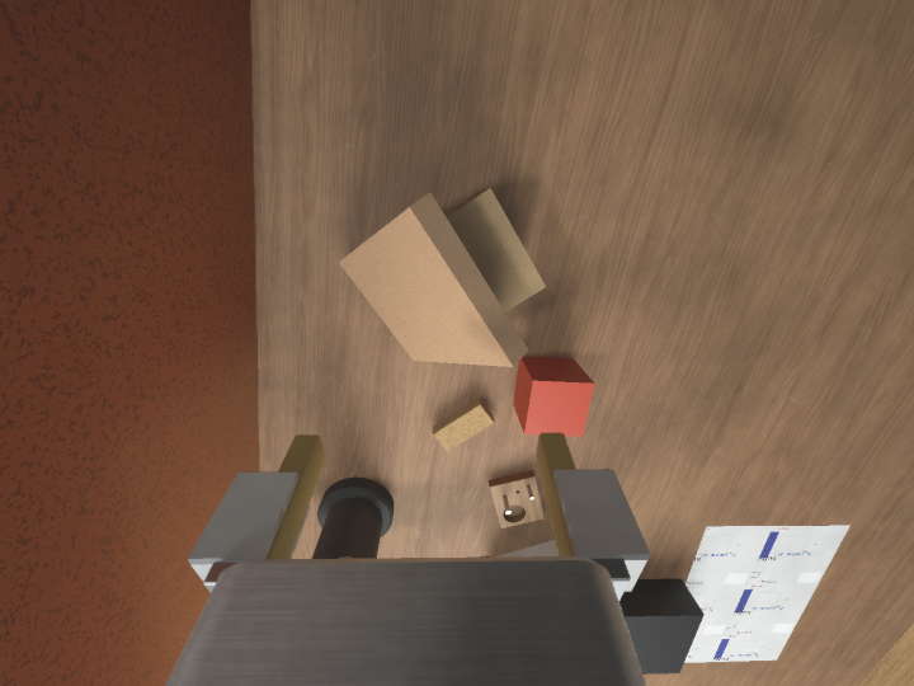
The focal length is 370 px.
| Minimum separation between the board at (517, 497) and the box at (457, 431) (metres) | 0.075 |
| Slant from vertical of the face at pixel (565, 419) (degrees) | 90 |
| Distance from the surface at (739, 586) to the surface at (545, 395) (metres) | 0.501 |
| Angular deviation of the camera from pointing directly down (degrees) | 21 |
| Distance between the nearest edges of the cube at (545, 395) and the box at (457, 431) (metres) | 0.026 |
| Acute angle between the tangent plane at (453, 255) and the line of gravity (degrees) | 55 |
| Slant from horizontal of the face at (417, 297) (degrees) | 55 |
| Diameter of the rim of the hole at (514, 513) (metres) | 0.029 |
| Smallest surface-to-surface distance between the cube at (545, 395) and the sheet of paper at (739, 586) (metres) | 0.291 |
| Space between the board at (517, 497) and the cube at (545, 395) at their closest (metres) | 0.091 |
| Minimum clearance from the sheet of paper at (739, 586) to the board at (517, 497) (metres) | 0.233 |
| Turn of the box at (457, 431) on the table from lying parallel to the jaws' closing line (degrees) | 35 |
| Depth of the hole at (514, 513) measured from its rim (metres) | 0.010 |
